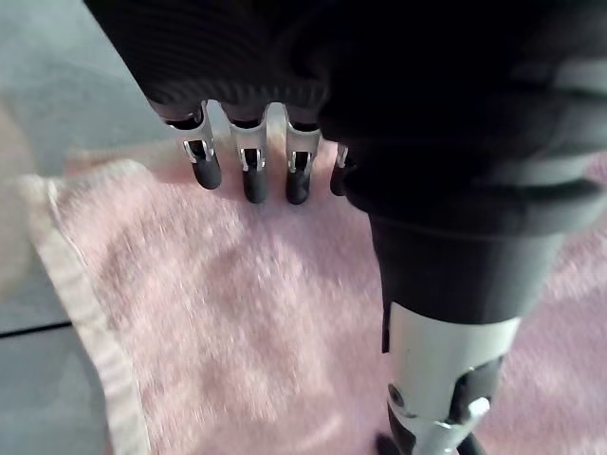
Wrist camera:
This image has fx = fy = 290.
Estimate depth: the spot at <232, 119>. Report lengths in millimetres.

Roughly 121mm from the viewpoint.

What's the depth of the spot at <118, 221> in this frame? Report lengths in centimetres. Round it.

16cm.

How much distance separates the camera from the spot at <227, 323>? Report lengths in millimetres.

About 170mm.

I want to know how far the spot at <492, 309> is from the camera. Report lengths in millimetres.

About 64mm.

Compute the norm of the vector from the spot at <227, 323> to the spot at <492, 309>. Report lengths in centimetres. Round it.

About 14cm, straight-line.

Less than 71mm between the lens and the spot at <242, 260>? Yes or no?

No

